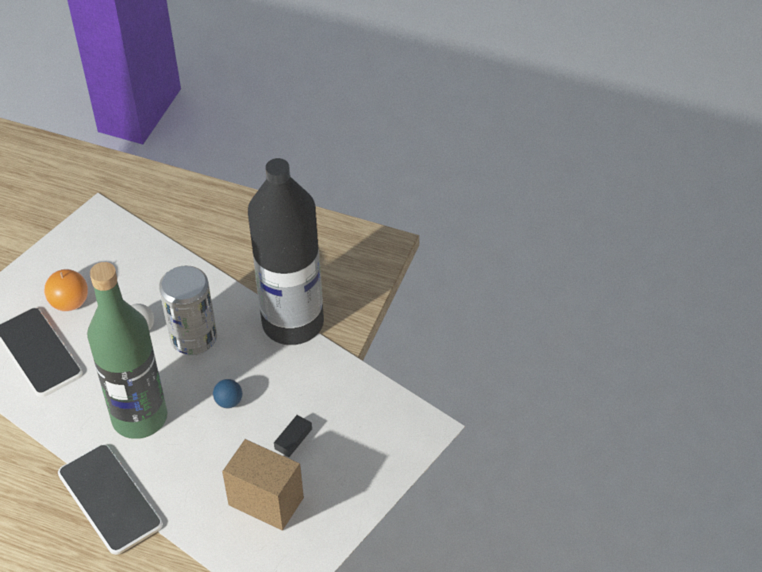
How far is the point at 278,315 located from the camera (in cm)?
199.1

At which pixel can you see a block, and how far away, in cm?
[293, 435], 192.4 cm

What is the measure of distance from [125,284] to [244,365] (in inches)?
9.15

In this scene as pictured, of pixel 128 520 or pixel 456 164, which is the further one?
pixel 456 164

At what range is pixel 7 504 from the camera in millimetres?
1887

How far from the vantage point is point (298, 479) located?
1834mm

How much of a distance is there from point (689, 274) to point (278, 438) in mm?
1423

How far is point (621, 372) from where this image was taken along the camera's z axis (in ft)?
9.61

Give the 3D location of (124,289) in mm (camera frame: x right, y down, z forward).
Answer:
(-369, 5, 2107)

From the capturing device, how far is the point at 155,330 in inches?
81.08

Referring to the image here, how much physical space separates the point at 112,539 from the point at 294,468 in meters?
0.25

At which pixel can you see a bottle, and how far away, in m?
[286,257], 1.894 m

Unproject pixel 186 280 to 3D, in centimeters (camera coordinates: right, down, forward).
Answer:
(-25.9, -0.8, 195.8)

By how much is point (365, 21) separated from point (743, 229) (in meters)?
1.07

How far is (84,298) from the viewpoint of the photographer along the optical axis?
206.6 centimetres

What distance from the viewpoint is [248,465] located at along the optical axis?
1.82m

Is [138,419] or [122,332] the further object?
[138,419]

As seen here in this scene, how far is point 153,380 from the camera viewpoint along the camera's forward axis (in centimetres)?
188.0

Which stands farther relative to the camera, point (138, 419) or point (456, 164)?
point (456, 164)
